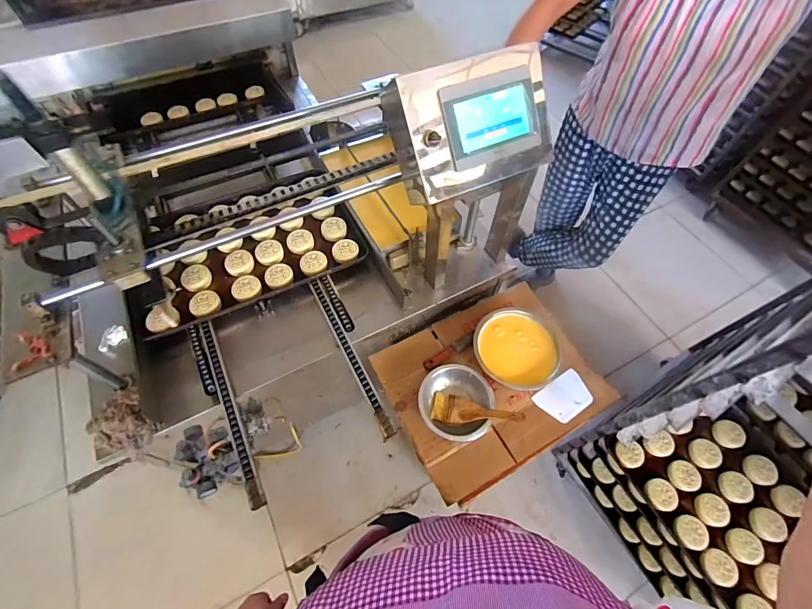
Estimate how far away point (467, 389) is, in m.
0.889
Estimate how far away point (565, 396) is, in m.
0.968
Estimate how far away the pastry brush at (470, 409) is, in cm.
90.9
